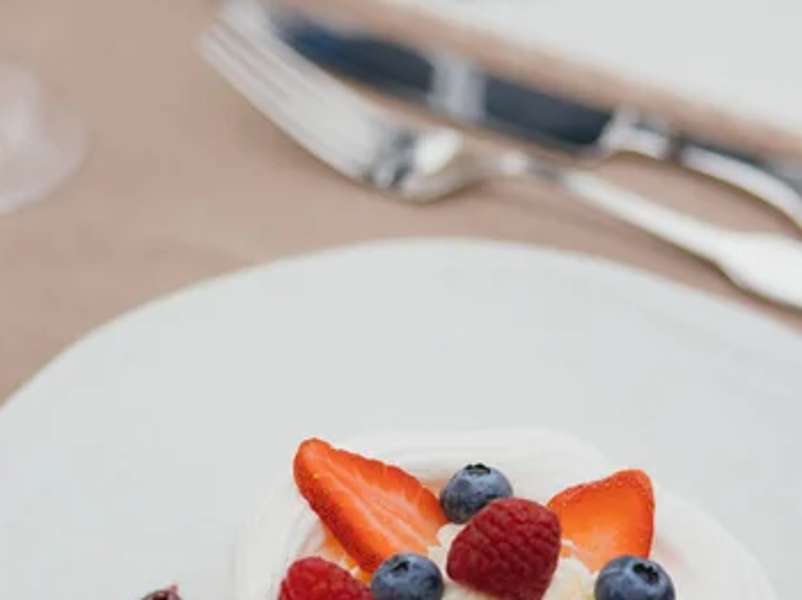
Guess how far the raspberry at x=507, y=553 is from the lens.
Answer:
That's 18.6 inches.
